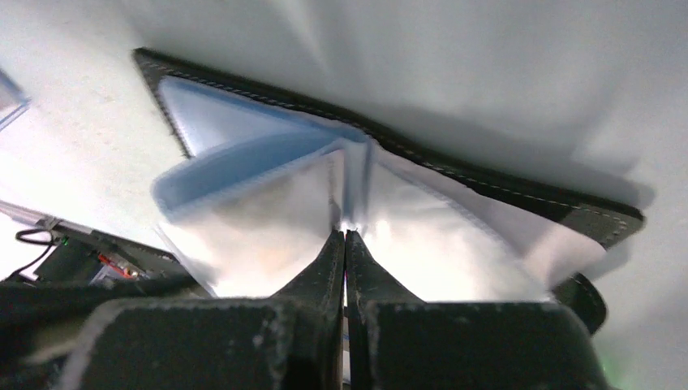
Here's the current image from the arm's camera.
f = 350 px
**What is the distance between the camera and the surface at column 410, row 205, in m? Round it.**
I'd say 0.11 m.

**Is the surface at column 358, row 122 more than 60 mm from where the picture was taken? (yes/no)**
yes

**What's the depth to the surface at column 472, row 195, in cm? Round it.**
That's 10 cm.

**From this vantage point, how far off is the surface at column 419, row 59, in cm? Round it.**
Depth: 8 cm.

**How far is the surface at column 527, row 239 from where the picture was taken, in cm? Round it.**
I'd estimate 10 cm.

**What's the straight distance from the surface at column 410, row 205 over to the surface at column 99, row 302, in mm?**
Looks like 101 mm.

